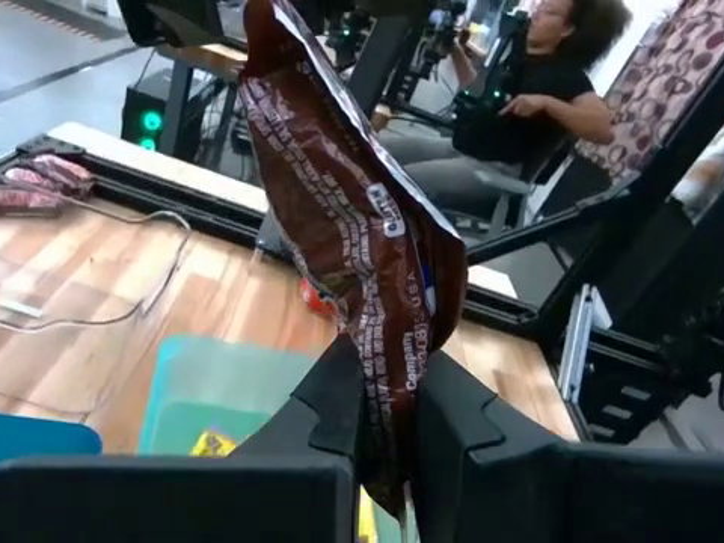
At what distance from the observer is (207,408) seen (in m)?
0.411

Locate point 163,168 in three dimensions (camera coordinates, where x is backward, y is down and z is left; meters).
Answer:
(-0.717, -0.155, 0.298)

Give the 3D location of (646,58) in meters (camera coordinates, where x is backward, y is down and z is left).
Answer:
(-3.258, -1.385, -1.841)

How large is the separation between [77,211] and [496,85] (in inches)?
67.11

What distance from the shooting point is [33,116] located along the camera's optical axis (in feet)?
8.254

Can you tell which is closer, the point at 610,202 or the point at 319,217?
the point at 319,217

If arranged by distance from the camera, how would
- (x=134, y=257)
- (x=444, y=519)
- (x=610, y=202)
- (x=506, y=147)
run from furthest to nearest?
(x=506, y=147) → (x=610, y=202) → (x=134, y=257) → (x=444, y=519)

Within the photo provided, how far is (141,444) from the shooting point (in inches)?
14.01

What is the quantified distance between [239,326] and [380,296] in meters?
0.447

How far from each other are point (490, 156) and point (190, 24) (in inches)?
77.53

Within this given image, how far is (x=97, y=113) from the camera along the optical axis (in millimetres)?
2810

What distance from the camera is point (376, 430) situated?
0.276 ft

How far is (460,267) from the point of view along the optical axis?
3.54 inches

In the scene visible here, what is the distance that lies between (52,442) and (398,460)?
28.9 cm

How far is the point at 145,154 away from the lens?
0.734 m

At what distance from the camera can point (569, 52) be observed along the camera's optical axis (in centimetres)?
188.2

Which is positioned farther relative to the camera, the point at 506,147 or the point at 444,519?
the point at 506,147

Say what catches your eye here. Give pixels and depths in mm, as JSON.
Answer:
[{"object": "maroon candy wrapper", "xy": [355, 248], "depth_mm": 86}]
